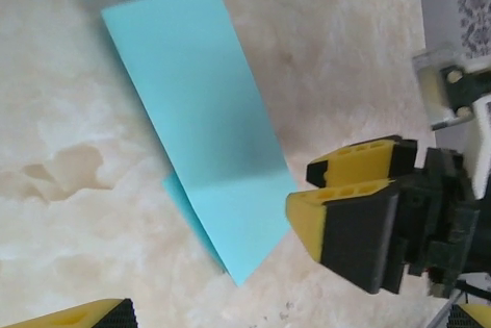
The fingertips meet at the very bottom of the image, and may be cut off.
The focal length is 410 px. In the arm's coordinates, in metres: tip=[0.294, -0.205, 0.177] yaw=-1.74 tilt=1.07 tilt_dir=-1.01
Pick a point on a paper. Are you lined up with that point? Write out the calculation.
Paper: pixel (176, 41)
Going straight down, the gripper lands at: (12, 278)
Offset right in the image ~ 0.068 m
Offset up in the image ~ 0.141 m
Image right, in the arm's axes = (cos(yaw), sin(yaw)) = (cos(-1.74), sin(-1.74)) = (-0.168, -0.986)
Image up, in the arm's axes = (-sin(yaw), cos(yaw)) = (0.986, -0.168)
Move = offset right * image right + offset up * image up = 0.068 * (-0.168, -0.986) + 0.141 * (0.986, -0.168) = (0.128, -0.091) m
Goal = tip + move = (0.294, -0.205) + (0.128, -0.091) = (0.422, -0.296) m
Length of the move = sqrt(0.128**2 + (-0.091)**2) = 0.157 m
Lined up (within 0.02 m)? 0.157 >= 0.02, so no
